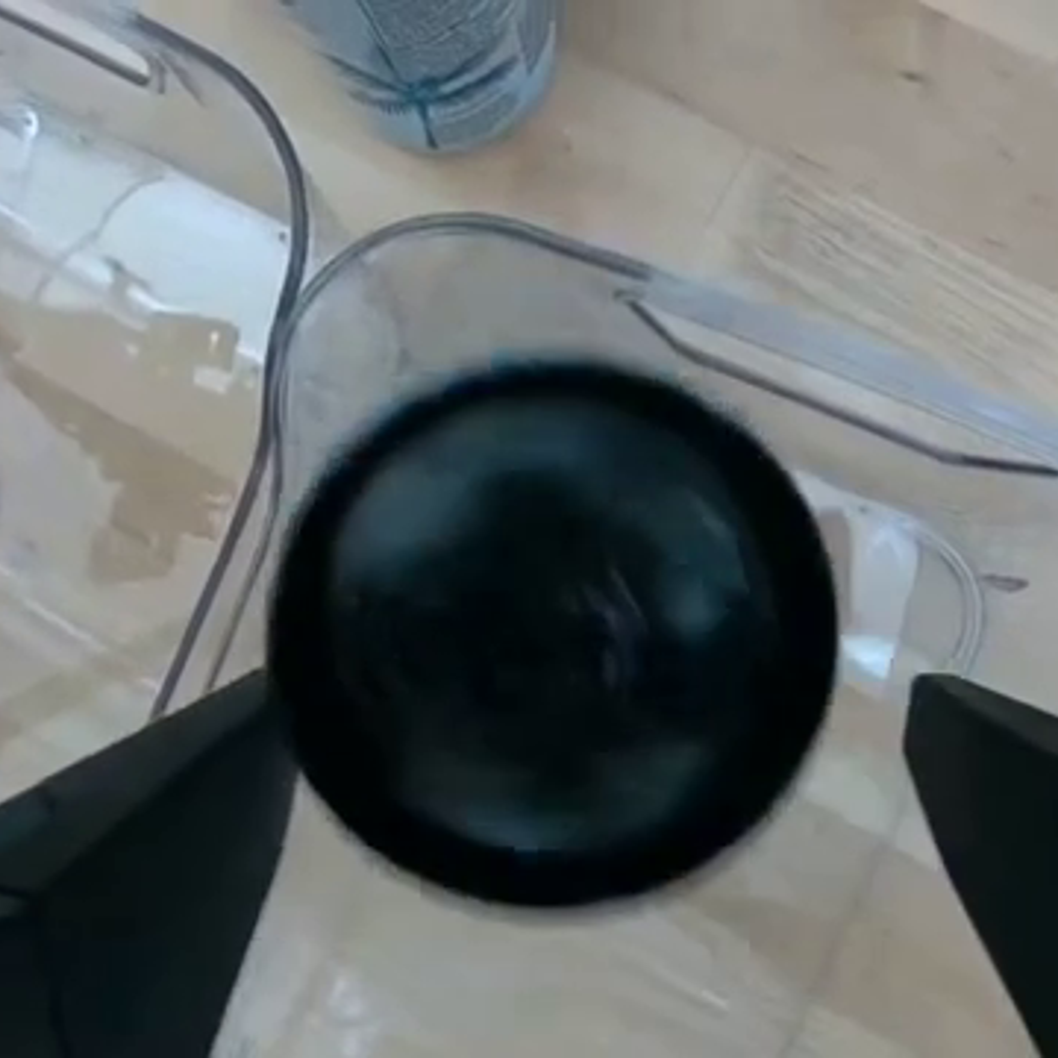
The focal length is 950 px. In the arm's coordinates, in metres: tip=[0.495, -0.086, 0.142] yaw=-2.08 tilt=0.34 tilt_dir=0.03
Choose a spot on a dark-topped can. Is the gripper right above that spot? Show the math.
Dark-topped can: pixel (559, 630)
Where the gripper would land: (610, 696)
Gap right in the picture ≈ -0.004 m
Gap up in the picture ≈ 0.010 m
Picture right, in the arm's axes = (cos(yaw), sin(yaw)) = (cos(-2.08), sin(-2.08)) = (-0.487, -0.873)
Picture up, in the arm's axes = (-sin(yaw), cos(yaw)) = (0.873, -0.487)
Move = gap right × picture right + gap up × picture up = -0.004 × (-0.487, -0.873) + 0.010 × (0.873, -0.487) = (0.011, -0.001) m
New position = tip + move = (0.495, -0.086) + (0.011, -0.001) = (0.506, -0.087) m
Length of the move = √(0.011² + (-0.001)²) = 0.011 m
Lined up (within 0.02 m)? 0.011 < 0.02, so yes
